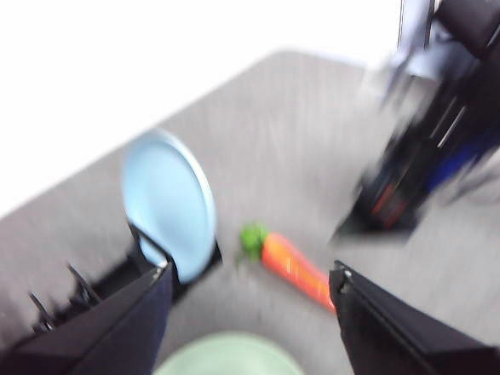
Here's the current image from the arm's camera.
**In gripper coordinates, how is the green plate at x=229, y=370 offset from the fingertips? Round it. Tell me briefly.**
3 cm to the left, 28 cm down and 25 cm forward from the fingertips.

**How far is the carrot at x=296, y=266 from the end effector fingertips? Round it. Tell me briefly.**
I estimate 40 cm.

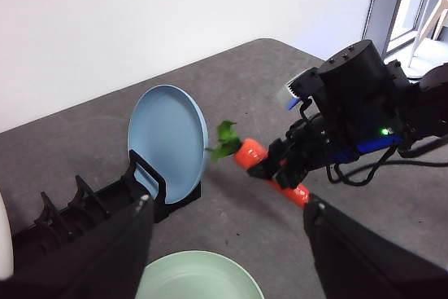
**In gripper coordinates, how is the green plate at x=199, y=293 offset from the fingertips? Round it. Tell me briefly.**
4 cm to the left, 32 cm down and 29 cm forward from the fingertips.

